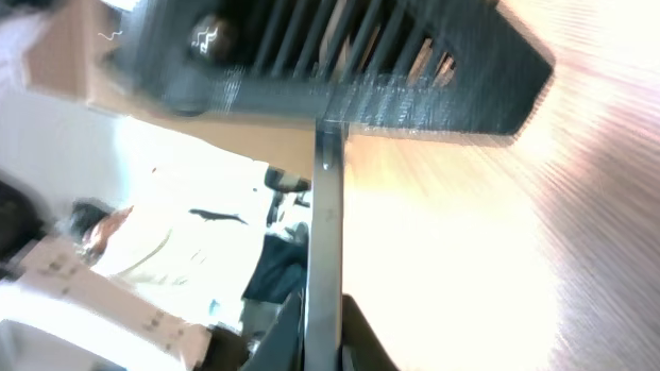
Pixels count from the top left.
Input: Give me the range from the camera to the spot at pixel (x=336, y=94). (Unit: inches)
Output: About 2.7 inches from the camera.
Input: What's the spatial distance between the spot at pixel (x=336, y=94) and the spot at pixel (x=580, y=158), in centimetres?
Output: Close to 14.7 centimetres.
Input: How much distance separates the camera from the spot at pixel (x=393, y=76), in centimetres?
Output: 6.4 centimetres, roughly.
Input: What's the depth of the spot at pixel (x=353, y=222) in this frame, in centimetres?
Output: Around 46.7 centimetres.
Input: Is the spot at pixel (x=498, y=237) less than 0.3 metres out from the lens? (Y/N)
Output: Y
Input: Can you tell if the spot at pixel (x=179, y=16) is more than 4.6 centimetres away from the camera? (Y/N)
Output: Y
